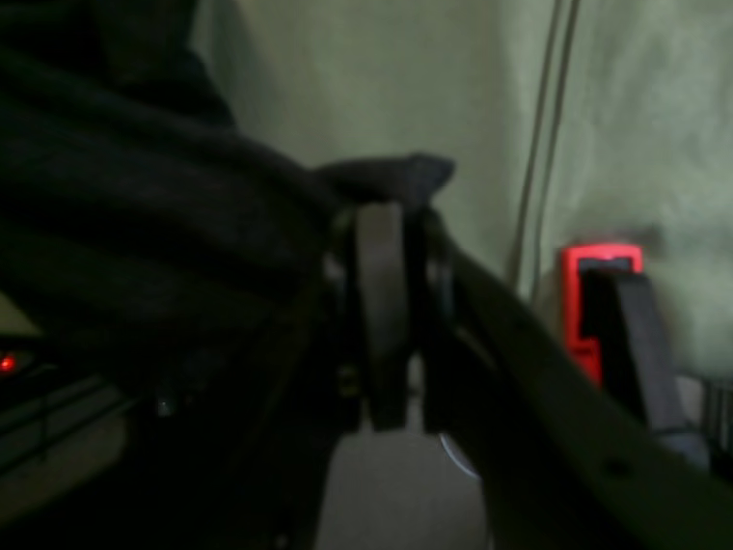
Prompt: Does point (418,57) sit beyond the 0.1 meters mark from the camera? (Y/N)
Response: Y

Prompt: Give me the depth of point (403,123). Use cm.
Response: 19.0

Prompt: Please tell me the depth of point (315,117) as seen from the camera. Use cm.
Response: 18.9

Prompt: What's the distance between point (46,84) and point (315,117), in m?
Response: 0.082

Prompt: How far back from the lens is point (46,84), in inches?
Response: 6.6

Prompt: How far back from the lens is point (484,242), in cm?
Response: 19.1

